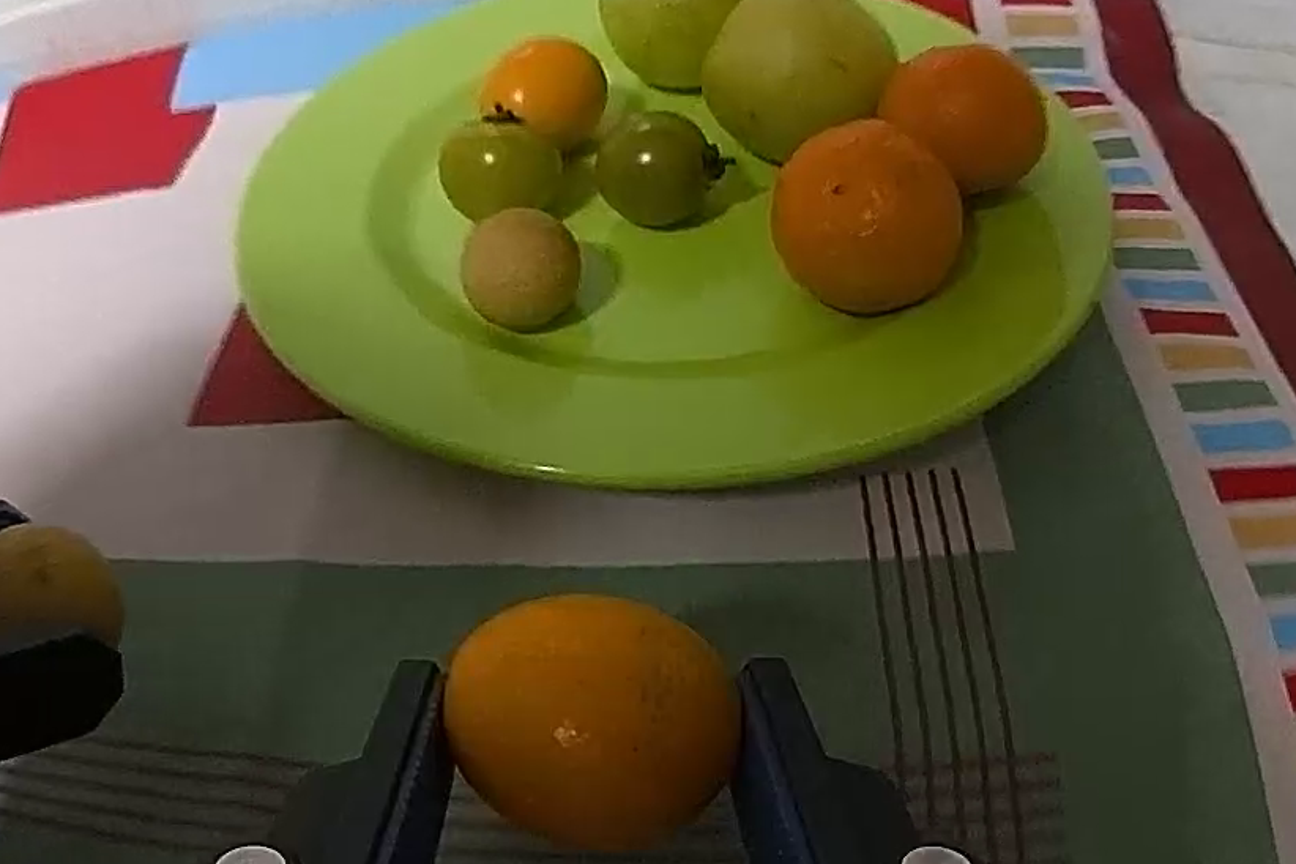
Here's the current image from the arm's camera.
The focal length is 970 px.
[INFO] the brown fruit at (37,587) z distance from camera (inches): 4.8
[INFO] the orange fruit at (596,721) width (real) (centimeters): 3.4
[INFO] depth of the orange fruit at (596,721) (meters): 0.100
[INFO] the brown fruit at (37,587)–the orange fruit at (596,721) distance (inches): 3.3
